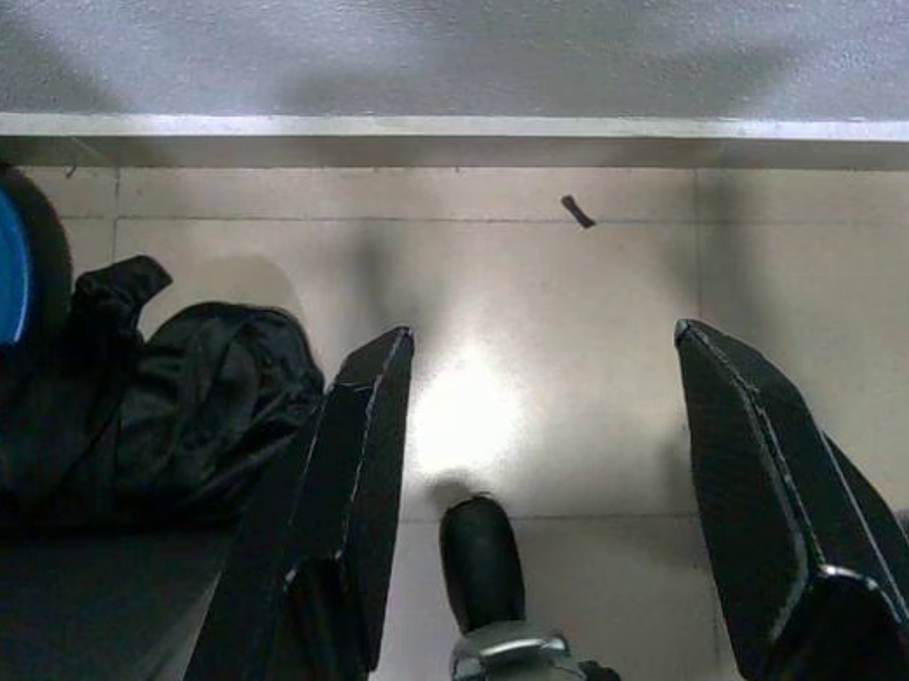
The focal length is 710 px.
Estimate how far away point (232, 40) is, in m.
0.458
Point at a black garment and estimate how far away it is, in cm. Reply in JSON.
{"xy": [100, 429], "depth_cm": 57.1}
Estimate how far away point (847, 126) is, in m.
0.625
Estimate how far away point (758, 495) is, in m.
0.080
